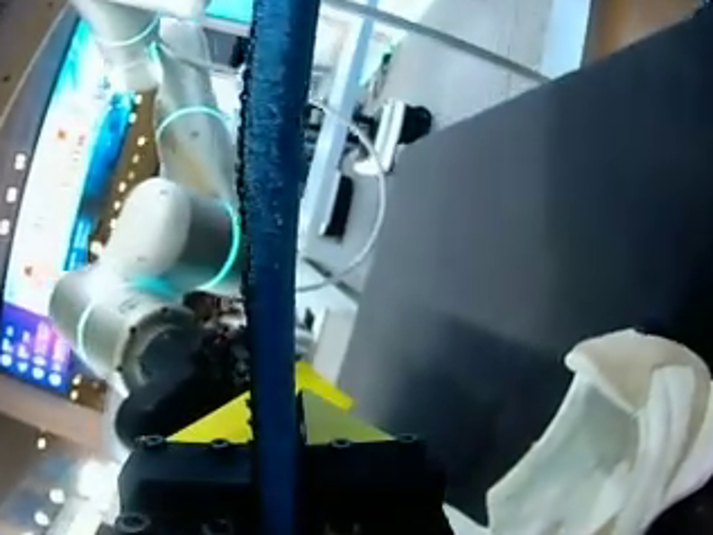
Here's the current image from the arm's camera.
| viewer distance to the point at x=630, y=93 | 36 centimetres |
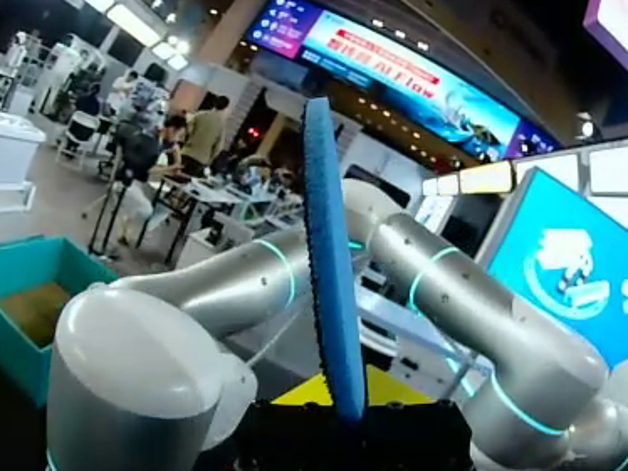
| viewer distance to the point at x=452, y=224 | 633 centimetres |
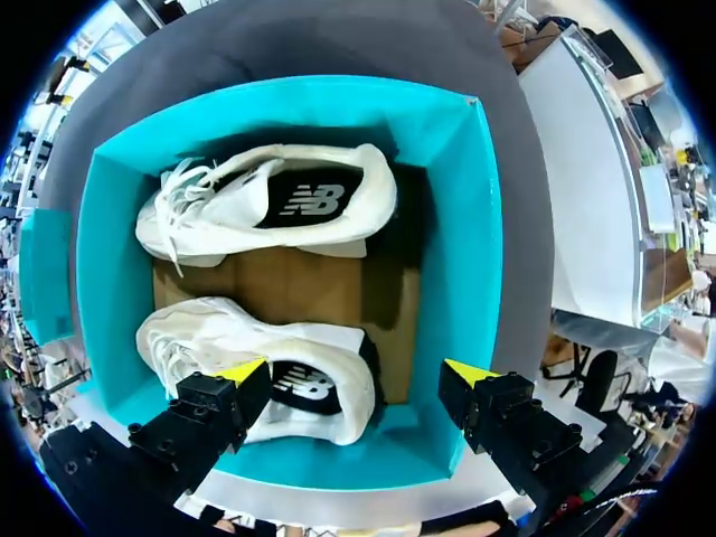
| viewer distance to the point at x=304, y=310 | 25 centimetres |
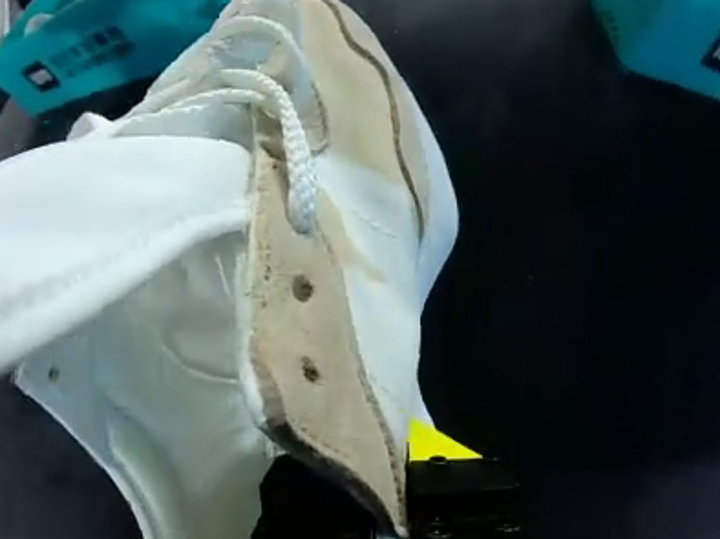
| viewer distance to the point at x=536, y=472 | 20 centimetres |
